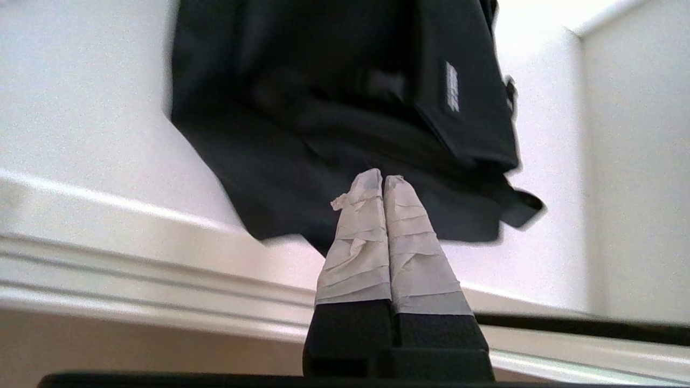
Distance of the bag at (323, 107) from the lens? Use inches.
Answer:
About 10.7 in.
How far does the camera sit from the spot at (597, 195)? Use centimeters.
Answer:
About 54.4 cm.
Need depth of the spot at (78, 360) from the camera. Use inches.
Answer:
About 23.7 in.
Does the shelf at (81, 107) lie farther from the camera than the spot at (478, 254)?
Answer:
No.
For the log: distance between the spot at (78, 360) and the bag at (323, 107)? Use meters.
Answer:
About 0.658 m.
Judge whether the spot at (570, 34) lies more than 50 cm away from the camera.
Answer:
Yes.
